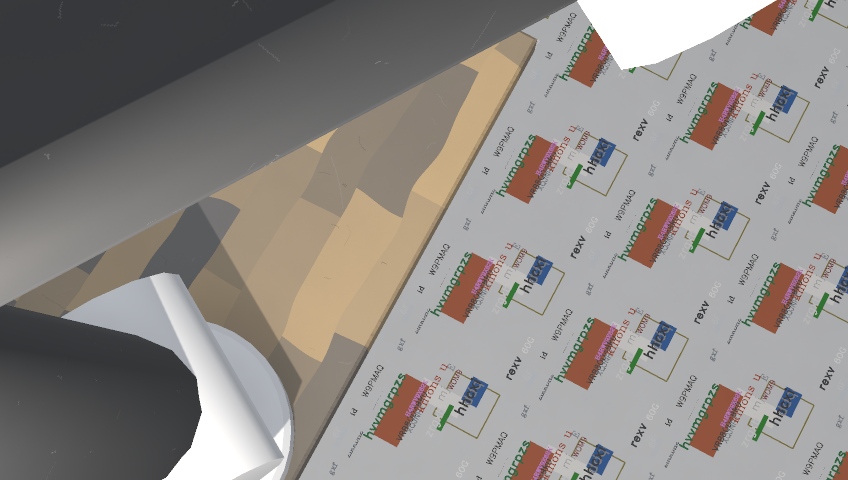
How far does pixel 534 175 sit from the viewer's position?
1.968 metres

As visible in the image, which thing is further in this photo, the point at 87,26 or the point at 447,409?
the point at 447,409

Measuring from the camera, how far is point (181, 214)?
1.006m

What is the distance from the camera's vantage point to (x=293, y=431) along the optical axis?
0.969 m

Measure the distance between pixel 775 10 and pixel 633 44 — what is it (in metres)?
1.662

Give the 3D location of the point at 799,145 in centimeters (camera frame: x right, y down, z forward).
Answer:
(47.1, -11.8, 197.8)

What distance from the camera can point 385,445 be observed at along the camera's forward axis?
6.242 ft

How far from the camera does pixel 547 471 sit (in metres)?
1.898

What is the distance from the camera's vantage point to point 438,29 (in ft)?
1.225

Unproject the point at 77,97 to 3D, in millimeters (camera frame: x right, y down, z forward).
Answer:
(-73, -30, 333)

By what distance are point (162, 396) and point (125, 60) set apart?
0.409 m

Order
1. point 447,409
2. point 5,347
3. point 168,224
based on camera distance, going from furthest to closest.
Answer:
point 447,409 → point 168,224 → point 5,347

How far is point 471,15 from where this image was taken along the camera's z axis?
378 mm

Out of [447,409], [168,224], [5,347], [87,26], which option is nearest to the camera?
[87,26]

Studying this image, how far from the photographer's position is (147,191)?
0.353 metres

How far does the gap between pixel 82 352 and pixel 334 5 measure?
0.316 m

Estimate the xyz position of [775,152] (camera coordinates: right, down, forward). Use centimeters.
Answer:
(44.0, -11.0, 197.6)

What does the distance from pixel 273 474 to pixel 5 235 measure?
0.621m

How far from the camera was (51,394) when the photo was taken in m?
0.574

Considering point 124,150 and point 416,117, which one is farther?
point 416,117

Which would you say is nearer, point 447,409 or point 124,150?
point 124,150

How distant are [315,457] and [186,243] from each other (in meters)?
0.934

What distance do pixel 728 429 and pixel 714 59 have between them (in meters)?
0.467
